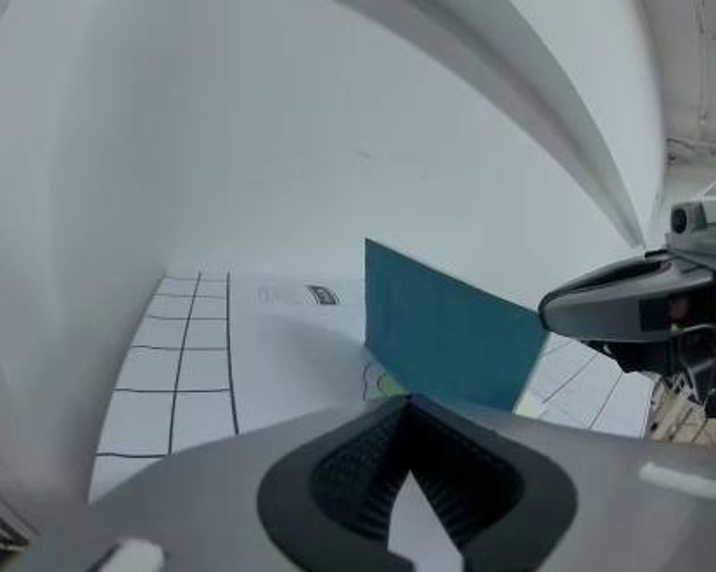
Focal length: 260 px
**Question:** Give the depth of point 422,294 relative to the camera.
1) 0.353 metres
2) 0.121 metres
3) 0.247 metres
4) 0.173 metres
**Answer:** 3

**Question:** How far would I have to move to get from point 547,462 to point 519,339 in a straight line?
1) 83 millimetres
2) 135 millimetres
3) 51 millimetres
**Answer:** 2

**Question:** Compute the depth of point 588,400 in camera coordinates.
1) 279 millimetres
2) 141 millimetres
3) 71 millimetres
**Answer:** 1

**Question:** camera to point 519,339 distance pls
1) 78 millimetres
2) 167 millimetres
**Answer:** 2

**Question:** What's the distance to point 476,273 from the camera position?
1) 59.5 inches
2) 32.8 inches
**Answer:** 2

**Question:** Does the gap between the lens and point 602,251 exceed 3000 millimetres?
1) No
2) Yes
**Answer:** 1

